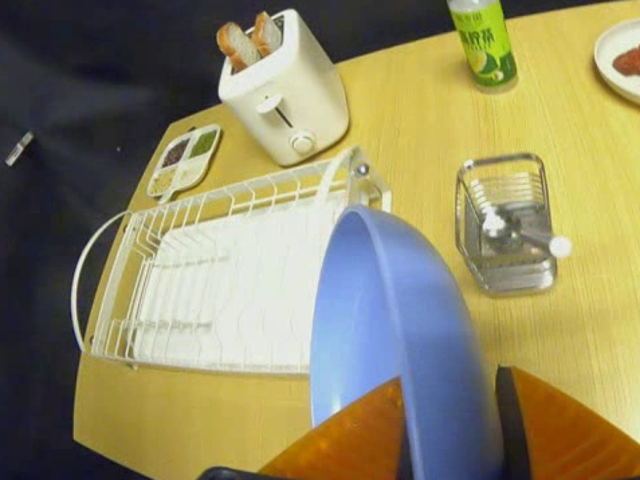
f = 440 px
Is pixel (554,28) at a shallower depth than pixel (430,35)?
Yes.

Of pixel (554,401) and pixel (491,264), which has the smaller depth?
Pixel (554,401).

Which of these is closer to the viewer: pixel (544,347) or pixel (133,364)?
Pixel (544,347).

